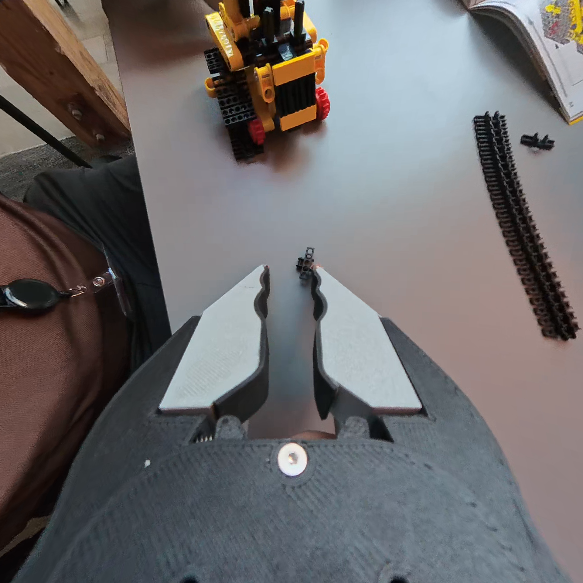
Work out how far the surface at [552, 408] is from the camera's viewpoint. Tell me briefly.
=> The depth of the surface at [552, 408] is 0.140 m.
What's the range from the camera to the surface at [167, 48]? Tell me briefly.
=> The scene depth at the surface at [167, 48] is 0.191 m.
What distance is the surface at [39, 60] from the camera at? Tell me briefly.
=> The depth of the surface at [39, 60] is 0.725 m.
